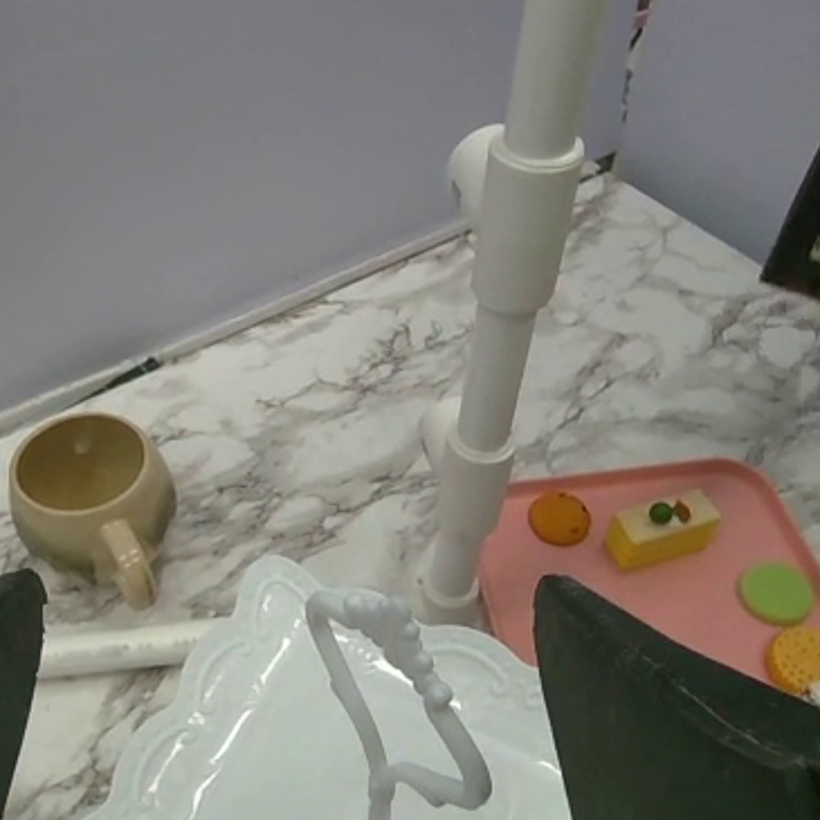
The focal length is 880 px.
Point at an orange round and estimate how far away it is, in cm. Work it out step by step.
Position in the image: (560, 522)
Opposite edges: (529, 518), (589, 518)
Size in the image = 589 - 529 = 60 px
Physical size ≈ 4.1 cm
Distance from the camera = focal length × physical size / size in the image = 880 × 4.1 / 60 = 60.1 cm
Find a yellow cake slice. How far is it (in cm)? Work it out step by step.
Position in the image: (641, 540)
Opposite edges: (607, 546), (717, 513)
Size in the image = √((717 - 607)² + (546 - 513)²) = 115 px
Physical size ≈ 7.2 cm
Distance from the camera = focal length × physical size / size in the image = 880 × 7.2 / 115 = 55.1 cm
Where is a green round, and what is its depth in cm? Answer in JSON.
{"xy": [776, 594], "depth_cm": 55.8}
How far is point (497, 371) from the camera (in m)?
0.384
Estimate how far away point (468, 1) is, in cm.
70.3
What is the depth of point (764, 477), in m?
0.614
